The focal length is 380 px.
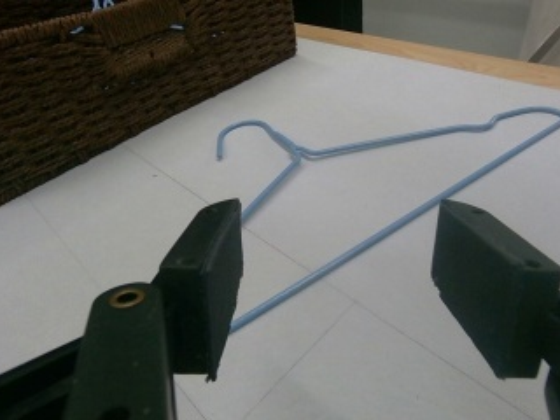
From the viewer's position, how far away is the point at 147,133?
38.5 centimetres

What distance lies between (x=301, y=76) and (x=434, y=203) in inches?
9.92

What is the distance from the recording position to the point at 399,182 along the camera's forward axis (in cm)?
27.2

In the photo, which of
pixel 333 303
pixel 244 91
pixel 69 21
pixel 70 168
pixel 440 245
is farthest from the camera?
pixel 244 91

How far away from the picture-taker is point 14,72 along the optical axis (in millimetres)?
297

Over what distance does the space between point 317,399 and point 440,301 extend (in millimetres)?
81

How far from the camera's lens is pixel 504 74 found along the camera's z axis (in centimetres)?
41.0

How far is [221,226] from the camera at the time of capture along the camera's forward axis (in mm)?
88

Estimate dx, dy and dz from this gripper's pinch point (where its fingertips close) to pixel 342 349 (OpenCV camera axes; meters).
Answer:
(0.015, 0.063, 0.075)

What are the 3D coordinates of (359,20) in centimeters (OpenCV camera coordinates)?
(37.4, -88.9, 175.2)

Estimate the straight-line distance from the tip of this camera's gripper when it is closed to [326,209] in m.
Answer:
0.154

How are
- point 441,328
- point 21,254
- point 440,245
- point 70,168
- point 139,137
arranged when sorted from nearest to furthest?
point 440,245 → point 441,328 → point 21,254 → point 70,168 → point 139,137

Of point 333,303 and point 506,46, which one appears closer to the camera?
point 333,303

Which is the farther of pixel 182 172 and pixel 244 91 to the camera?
pixel 244 91

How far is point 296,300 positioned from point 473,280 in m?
0.141

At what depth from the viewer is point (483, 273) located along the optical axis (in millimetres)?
76

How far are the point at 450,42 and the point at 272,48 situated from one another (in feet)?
4.802

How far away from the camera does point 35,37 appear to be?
0.967 ft

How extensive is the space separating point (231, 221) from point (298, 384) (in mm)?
118

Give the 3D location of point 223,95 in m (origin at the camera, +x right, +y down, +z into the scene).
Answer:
(-0.063, -0.127, 0.427)

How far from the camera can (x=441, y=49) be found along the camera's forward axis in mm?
484

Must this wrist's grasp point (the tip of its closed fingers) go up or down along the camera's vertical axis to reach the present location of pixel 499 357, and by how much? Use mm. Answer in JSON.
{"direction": "down", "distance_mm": 23}

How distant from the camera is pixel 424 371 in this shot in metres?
0.171

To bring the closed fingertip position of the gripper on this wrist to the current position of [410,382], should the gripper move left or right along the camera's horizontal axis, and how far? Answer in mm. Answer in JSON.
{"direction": "right", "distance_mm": 43}

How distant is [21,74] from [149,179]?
0.120m

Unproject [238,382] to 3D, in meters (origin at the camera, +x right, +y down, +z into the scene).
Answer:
(-0.019, 0.083, 0.184)

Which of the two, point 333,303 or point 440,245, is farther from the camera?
point 333,303
